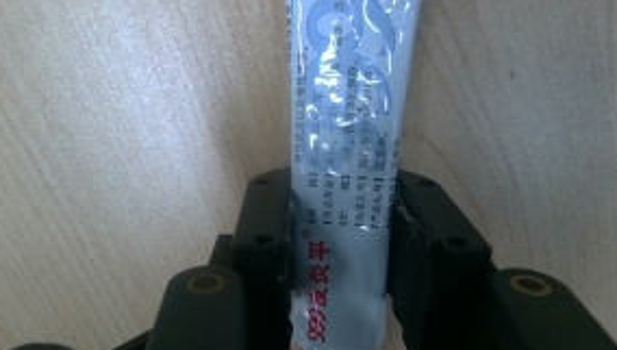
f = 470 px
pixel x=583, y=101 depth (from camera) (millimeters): 103
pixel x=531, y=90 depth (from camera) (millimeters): 102
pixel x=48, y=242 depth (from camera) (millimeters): 108
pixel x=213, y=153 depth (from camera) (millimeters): 103
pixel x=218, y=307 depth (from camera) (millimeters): 64
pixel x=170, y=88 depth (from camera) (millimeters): 97
